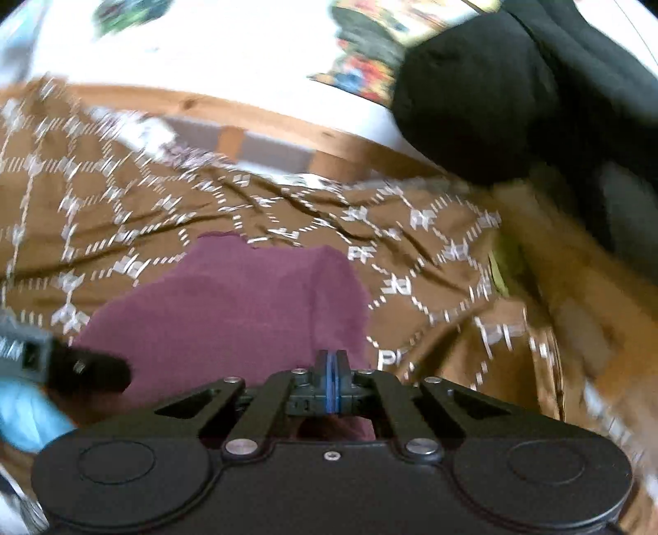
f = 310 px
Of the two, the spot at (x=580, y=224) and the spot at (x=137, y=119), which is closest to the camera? the spot at (x=580, y=224)
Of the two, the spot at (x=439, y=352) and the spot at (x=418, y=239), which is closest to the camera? the spot at (x=439, y=352)
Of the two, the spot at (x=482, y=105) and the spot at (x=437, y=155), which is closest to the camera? the spot at (x=482, y=105)
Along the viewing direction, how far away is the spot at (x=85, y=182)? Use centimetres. It's 33.1 cm away.
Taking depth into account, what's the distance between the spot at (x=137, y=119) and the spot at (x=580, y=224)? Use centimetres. I'd say 77.9 cm.
